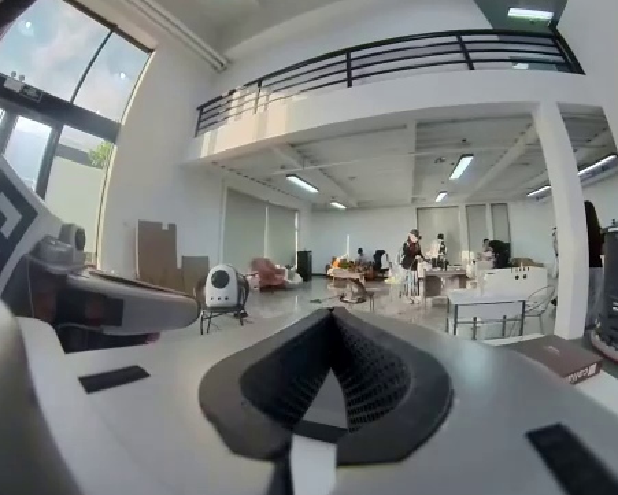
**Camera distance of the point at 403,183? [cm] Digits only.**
446.0

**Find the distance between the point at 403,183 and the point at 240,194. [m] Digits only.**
3.938

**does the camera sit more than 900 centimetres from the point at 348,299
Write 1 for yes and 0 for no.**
0

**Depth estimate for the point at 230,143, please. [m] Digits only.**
2.682

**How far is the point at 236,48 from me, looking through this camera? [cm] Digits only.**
283.1

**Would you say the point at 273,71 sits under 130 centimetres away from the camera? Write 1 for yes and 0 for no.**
0

